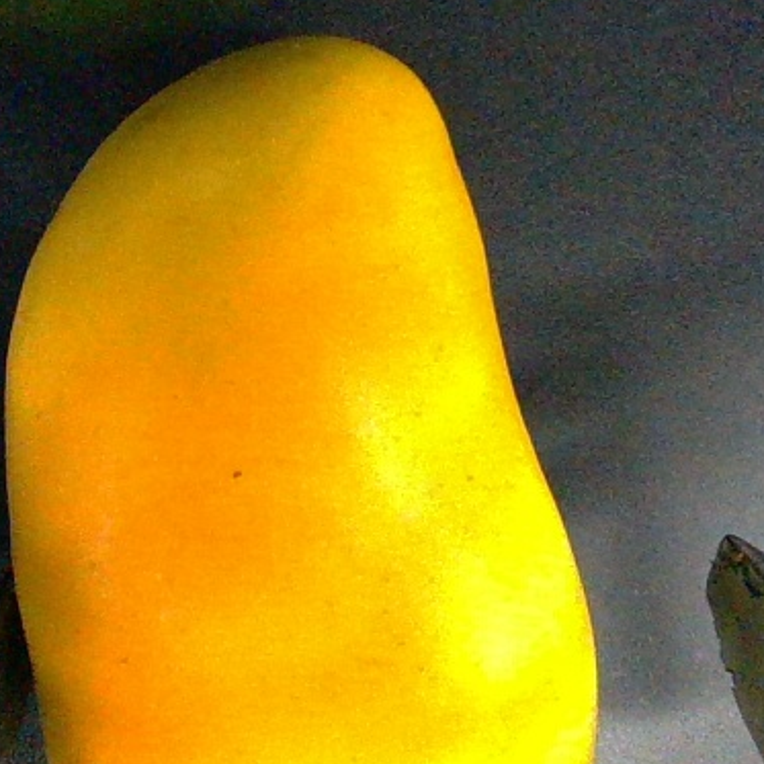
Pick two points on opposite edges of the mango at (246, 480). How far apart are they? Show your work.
Actual size: about 5.3 cm
Edge pixels: (10, 524), (526, 429)
Apparent size = sqrt((526 - 10)^2 + (524 - 429)^2) = 525 px
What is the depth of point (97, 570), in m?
0.075
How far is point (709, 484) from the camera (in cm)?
12.1
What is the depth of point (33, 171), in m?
0.123
